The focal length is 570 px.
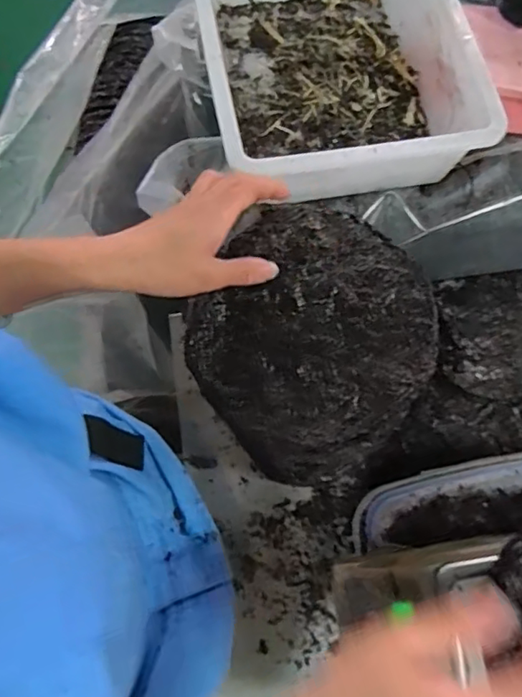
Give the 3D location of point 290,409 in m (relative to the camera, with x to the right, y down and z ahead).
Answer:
(0.024, 0.048, 0.470)

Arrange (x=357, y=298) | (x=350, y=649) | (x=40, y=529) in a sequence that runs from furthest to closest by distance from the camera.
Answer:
1. (x=357, y=298)
2. (x=350, y=649)
3. (x=40, y=529)

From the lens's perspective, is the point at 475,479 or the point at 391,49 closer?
the point at 475,479

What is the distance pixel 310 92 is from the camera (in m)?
0.65

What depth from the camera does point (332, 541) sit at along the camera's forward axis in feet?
2.36

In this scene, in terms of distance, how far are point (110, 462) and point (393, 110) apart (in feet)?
1.63

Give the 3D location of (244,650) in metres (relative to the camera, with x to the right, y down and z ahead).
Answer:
(-0.016, 0.337, 0.686)

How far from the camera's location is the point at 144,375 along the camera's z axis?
81.5cm

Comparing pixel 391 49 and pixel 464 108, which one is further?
pixel 391 49

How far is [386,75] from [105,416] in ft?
1.68

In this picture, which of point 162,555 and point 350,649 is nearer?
point 350,649

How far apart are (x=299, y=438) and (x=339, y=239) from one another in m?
0.17

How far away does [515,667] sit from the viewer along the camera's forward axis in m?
0.30

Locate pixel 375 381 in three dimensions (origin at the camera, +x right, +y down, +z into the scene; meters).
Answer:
(0.091, 0.025, 0.455)

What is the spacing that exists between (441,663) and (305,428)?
193 mm

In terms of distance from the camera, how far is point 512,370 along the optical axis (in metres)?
0.69

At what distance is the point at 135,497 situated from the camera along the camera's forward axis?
511 mm

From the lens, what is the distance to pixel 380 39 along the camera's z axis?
68.7cm

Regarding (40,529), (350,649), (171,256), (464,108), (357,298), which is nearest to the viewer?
(40,529)

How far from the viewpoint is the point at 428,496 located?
0.57m

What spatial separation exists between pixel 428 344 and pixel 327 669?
0.23 metres

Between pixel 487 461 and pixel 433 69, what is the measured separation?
445mm

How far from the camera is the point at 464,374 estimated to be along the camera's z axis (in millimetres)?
682
